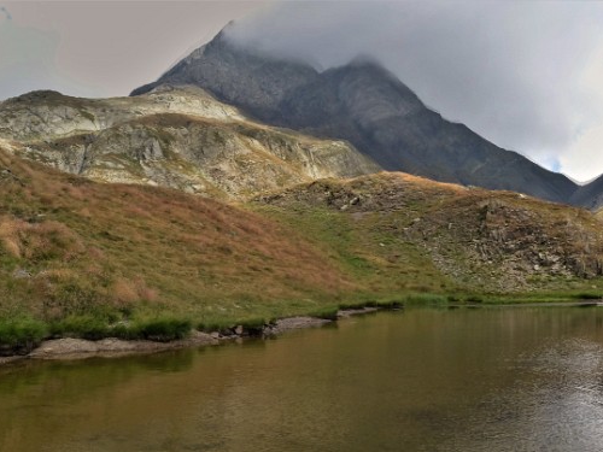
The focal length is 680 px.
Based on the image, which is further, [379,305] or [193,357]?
[379,305]

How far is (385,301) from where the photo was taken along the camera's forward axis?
63150 mm

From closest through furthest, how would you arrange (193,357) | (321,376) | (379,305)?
(321,376) < (193,357) < (379,305)

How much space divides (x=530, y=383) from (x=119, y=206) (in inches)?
1626

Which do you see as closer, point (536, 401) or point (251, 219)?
point (536, 401)

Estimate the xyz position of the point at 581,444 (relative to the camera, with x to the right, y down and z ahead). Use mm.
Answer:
(6517, 5071, 14864)

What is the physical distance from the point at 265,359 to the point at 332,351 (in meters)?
3.74

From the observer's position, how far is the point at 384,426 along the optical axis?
1698 centimetres

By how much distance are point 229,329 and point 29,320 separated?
1051cm

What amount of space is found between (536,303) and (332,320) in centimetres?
3141

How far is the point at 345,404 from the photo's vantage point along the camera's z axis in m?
19.7

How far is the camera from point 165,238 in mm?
53866

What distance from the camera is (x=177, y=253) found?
51.3 meters

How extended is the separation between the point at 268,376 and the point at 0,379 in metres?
8.55

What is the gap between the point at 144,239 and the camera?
5136 cm

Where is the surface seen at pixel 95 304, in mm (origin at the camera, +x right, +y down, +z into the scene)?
(-9350, 3743, 35065)

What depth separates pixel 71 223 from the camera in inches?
1913

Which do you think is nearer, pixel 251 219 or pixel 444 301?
pixel 444 301

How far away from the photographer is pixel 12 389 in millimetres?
22753

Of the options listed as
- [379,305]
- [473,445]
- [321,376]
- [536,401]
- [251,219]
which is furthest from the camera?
[251,219]

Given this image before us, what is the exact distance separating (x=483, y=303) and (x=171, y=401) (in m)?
56.1

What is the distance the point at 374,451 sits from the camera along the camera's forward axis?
1489 centimetres

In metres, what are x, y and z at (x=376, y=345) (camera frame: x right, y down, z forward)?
(3.97, 5.96, 33.91)
